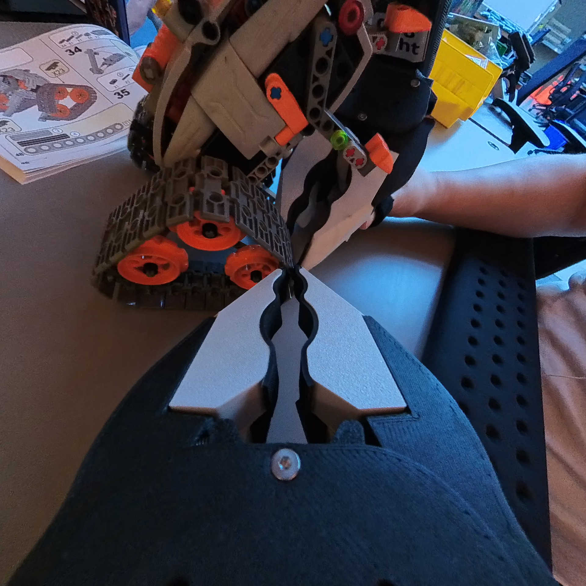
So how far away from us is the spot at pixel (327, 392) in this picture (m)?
0.068 metres

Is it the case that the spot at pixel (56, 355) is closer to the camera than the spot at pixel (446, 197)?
yep

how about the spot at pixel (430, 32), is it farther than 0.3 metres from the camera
nope

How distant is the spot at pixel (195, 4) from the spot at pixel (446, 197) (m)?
0.279 metres

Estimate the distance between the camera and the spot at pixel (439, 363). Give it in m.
0.191 metres

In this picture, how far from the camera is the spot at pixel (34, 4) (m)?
0.270 metres

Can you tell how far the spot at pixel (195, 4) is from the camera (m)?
0.079 metres

